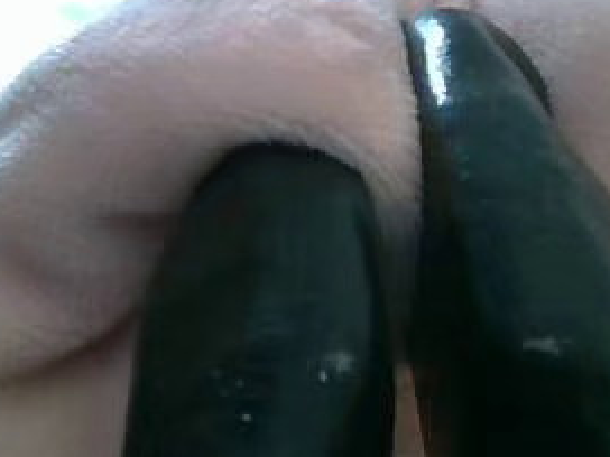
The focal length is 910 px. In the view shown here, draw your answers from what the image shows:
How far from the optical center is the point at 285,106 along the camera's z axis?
0.071 m

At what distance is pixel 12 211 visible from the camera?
0.076m

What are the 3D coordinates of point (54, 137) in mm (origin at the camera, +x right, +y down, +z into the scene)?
(-21, -7, 74)

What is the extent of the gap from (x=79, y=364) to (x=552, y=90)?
5.1cm

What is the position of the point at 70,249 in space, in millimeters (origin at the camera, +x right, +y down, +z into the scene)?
(-20, 2, 76)

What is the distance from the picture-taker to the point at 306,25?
0.076m

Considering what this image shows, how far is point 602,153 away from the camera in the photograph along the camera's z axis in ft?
0.287

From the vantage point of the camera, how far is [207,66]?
0.072 metres

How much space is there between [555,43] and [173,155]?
42 millimetres

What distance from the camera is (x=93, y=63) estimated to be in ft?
0.243

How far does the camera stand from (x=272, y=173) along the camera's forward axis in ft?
0.220

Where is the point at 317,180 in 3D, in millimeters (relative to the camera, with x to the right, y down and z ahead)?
(1, -4, 67)

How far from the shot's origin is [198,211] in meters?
0.068

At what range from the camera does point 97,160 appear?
7.2 cm
